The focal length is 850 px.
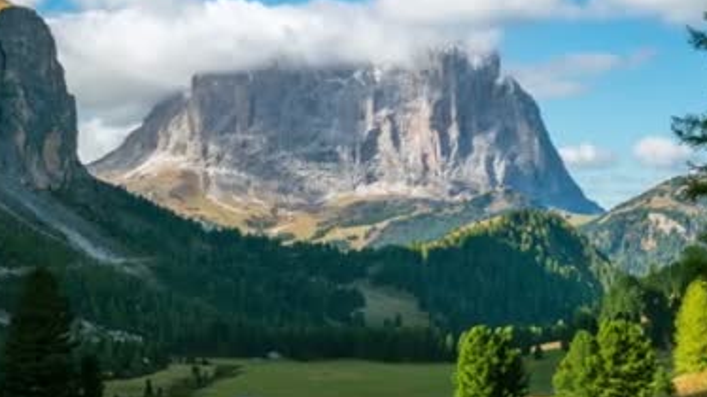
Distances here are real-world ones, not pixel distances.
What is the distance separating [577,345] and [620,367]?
36.8 feet

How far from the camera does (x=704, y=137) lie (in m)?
24.0

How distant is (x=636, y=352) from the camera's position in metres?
63.0

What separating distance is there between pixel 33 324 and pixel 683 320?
54.2m

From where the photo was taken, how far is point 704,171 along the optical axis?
24343mm

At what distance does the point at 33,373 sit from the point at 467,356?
3558 centimetres

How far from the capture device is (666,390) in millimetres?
57120

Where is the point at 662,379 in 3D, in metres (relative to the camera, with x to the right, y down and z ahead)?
(21.50, 12.58, 61.19)

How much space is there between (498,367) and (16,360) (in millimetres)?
37190

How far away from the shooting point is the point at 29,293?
125ft

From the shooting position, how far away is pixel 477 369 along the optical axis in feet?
209

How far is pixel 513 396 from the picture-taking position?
6456 centimetres

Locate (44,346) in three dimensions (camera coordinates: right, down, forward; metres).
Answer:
(-13.86, 6.65, 37.76)

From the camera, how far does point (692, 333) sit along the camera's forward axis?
231ft

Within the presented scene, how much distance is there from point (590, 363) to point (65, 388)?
39956 millimetres

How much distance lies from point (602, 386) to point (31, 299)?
42.0m

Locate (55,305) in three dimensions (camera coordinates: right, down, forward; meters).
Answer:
(-13.66, 4.90, 38.62)

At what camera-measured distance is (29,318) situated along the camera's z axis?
37.7 metres

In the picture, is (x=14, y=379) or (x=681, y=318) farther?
(x=681, y=318)
